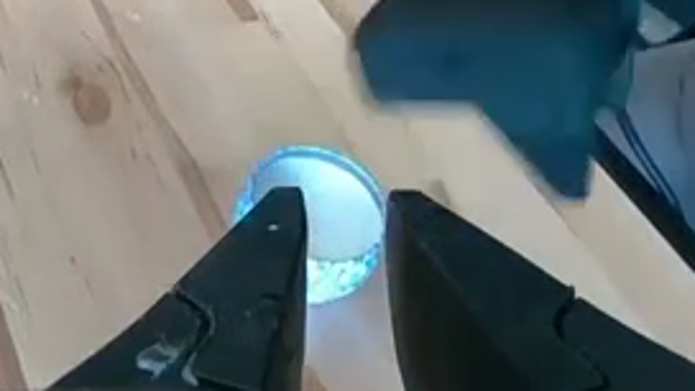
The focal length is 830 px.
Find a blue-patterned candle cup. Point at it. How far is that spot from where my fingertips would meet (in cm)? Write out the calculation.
Where the fingertips would meet: at (360, 242), depth ≈ 11.0 cm
Blue-patterned candle cup: at (338, 187), depth ≈ 35.1 cm
Ahead = object depth - fingertip depth = 35.1 - 11.0 = 24.1 cm
Right of the fingertips ≈ 1.3 cm
Down from the fingertips ≈ 1.9 cm
Distance = √(ahead² + right² + down²) = √(24.1² + 1.3² + 1.9²) = 24.2 cm
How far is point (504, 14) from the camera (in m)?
0.192
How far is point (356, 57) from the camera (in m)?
0.213
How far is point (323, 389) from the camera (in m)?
0.314
